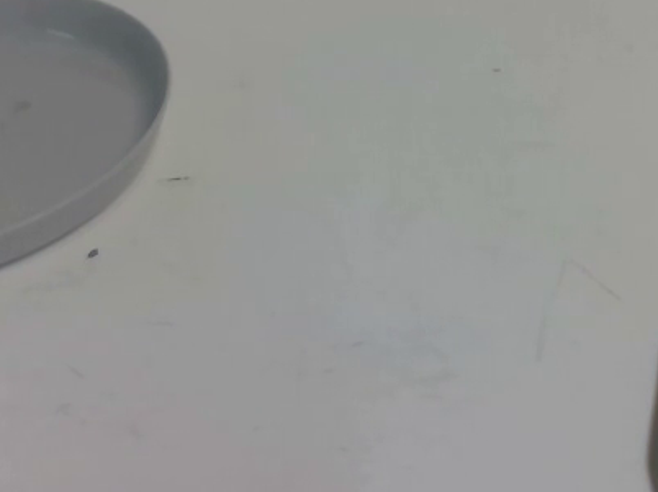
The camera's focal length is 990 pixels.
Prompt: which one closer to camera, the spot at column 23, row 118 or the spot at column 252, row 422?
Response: spot at column 252, row 422

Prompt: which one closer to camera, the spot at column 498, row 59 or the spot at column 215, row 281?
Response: spot at column 215, row 281

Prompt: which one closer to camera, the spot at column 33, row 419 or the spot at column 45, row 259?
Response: spot at column 33, row 419

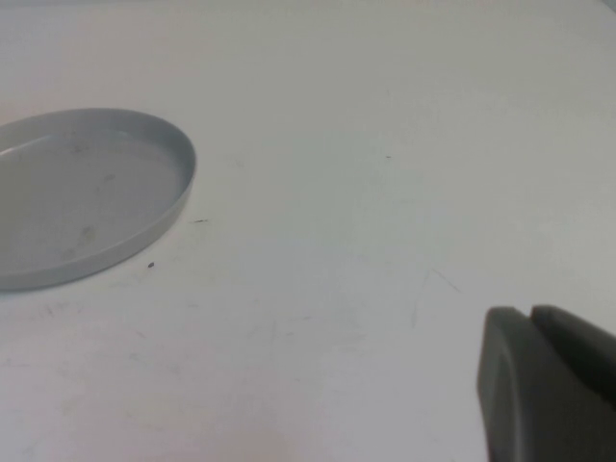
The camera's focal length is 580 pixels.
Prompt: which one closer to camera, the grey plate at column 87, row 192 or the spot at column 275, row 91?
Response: grey plate at column 87, row 192

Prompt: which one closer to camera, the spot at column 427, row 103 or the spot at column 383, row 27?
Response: spot at column 427, row 103

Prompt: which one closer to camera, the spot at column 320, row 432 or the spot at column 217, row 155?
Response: spot at column 320, row 432

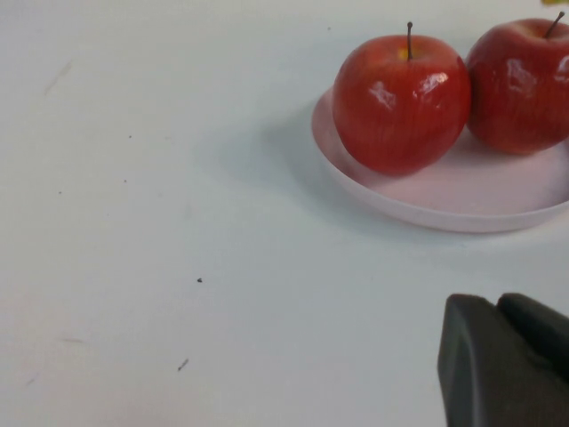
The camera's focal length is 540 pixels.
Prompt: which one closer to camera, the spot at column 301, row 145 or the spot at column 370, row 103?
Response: spot at column 370, row 103

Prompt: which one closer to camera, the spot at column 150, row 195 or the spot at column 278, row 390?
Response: spot at column 278, row 390

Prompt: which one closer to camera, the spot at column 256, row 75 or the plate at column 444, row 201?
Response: plate at column 444, row 201

